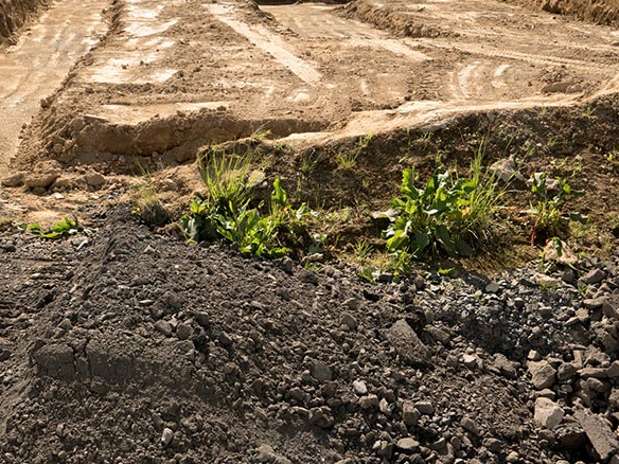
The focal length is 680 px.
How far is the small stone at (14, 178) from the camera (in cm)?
679.7
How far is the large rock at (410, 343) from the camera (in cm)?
371.1
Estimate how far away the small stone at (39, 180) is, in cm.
668.4
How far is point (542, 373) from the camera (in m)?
3.646
